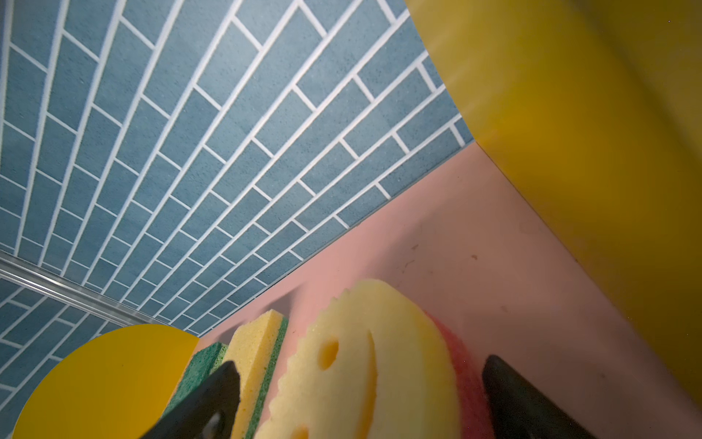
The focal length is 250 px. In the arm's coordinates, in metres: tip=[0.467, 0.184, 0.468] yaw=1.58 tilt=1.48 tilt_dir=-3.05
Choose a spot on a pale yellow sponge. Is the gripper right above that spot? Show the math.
Pale yellow sponge: at (354, 378)
Where the gripper would land: (364, 376)
Error right in the image ~ -0.006 m
Error up in the image ~ 0.002 m
Image right, in the arm's axes = (cos(yaw), sin(yaw)) = (cos(1.58), sin(1.58)) = (-0.009, 1.000)
Image up, in the arm's axes = (-sin(yaw), cos(yaw)) = (-1.000, -0.009)
Move = error right * image right + error up * image up = -0.006 * (-0.009, 1.000) + 0.002 * (-1.000, -0.009) = (-0.002, -0.006) m
New position = tip + move = (0.467, 0.184) + (-0.002, -0.006) = (0.465, 0.178) m
Length of the move = sqrt((-0.002)**2 + (-0.006)**2) = 0.006 m
Lined up (within 0.02 m)? 0.006 < 0.02, so yes
